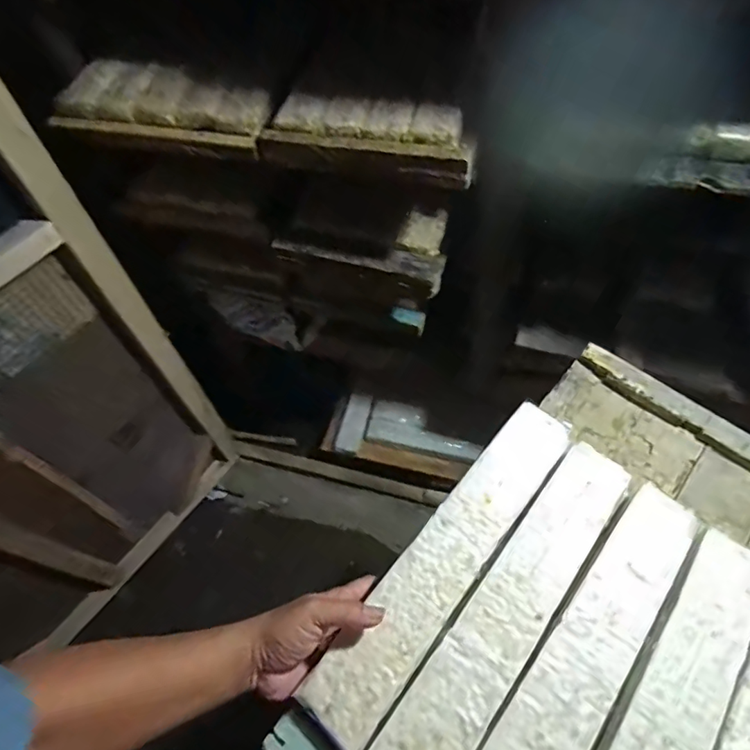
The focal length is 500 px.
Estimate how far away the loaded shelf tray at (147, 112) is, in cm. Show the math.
Opposite edges: (61, 91), (265, 126)
True size ≈ 31.9 cm
Apparent size = √((265 - 61)² + (126 - 91)²) = 207 px
Distance = focal length × true size / apparent size = 500 × 31.9 / 207 = 77.1 cm
